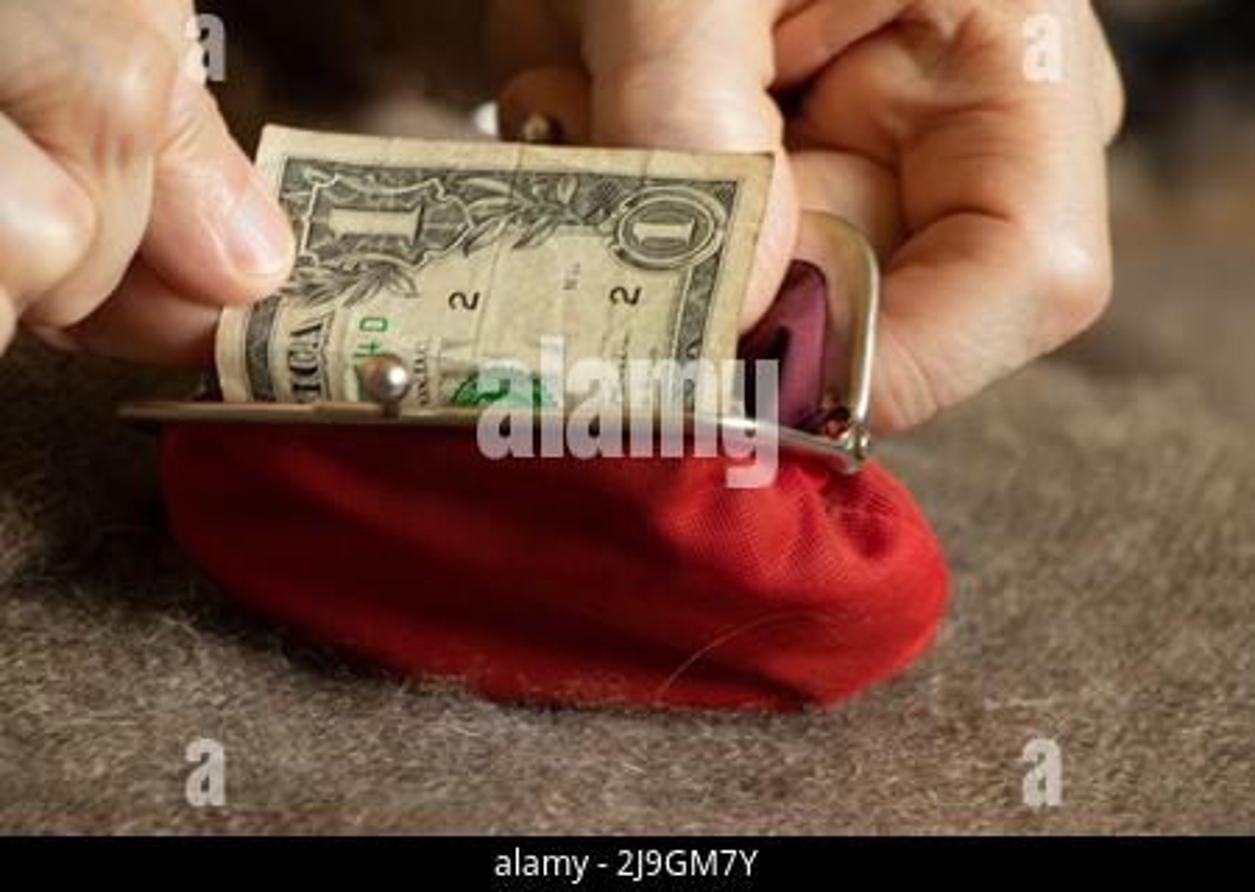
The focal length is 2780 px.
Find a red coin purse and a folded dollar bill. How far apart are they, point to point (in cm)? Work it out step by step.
Red coin purse: pixel (575, 542), depth: about 32.5 cm
Folded dollar bill: pixel (497, 268), depth: about 33.7 cm
Difference across the image: about 3.4 cm
Depth difference = 33.7 - 32.5 = 1.2 cm
Total distance = sqrt(difference across the image^2 + depth difference^2) = sqrt(3.4^2 + 1.2^2) = 3.6 cm
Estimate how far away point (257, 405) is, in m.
0.329
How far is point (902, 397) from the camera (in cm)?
38.8
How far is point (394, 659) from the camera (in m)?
0.337
